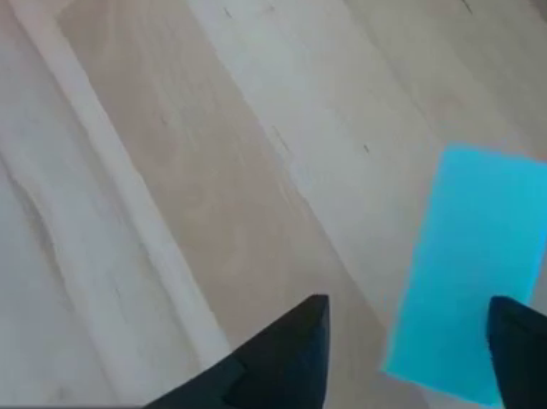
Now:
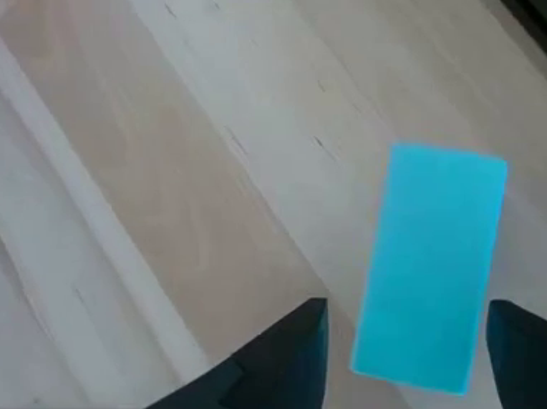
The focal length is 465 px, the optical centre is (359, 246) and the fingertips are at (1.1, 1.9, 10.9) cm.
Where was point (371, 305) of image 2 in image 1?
[406, 309]
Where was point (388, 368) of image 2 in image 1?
[422, 373]
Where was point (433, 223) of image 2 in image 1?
[479, 230]
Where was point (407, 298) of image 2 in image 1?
[447, 303]
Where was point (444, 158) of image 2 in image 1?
[497, 165]
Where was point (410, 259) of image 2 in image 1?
[453, 264]
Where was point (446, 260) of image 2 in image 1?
[490, 268]
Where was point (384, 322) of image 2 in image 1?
[418, 325]
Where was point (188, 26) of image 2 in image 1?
[243, 28]
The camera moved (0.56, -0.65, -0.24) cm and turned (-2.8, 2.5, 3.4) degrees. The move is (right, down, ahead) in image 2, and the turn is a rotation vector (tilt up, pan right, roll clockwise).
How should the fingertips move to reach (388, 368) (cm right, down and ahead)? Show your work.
In image 1: (422, 373)
Lens distortion: small
Corrected for the turn = (422, 373) rotated by (2.8, -2.5, -3.4) degrees = (407, 345)
Parallax in y = 345 - 368 = -23 px
Pixels from centre = 345 - 246 = 99 px
Depth = (focal length * move down - pixels from centre * move ahead) / parallax = (465 * (-0.65) - 99 * (-0.24)) / (-23) = (-302.25 - (-23.76)) / (-23) = -278.49 / (-23) = 12.1 cm
Right of the camera = (x - centre x) * depth / focal length = (388 - 359) * 12.1 / 465 = 0.8 cm
Down from the camera = (y - centre y) * depth / focal length = (368 - 246) * 12.1 / 465 = 3.2 cm
From the fingertips = (right, down, depth) - fingertips = (0.8, 3.2, 12.1) - (1.1, 1.9, 10.9) = (-0.3, 1.3, 1.2) cm
Between the fingers? maybe
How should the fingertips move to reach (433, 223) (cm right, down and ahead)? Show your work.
In image 1: (479, 230)
Lens distortion: small
Corrected for the turn = (479, 230) rotated by (2.8, -2.5, -3.4) degrees = (456, 201)
Parallax in x = 456 - 433 = 23 px
Pixels from centre = 456 - 359 = 97 px
Depth = (focal length * move right - pixels from centre * move ahead) / parallax = (465 * 0.56 - 97 * (-0.24)) / 23 = (260.4 - (-23.28)) / 23 = 283.68 / 23 = 12.3 cm
Right of the camera = (x - centre x) * depth / focal length = (433 - 359) * 12.3 / 465 = 2.0 cm
Down from the camera = (y - centre y) * depth / focal length = (223 - 246) * 12.3 / 465 = -0.6 cm
From the fingertips = (right, down, depth) - fingertips = (2.0, -0.6, 12.3) - (1.1, 1.9, 10.9) = (0.9, -2.5, 1.4) cm
Between the fingers? no
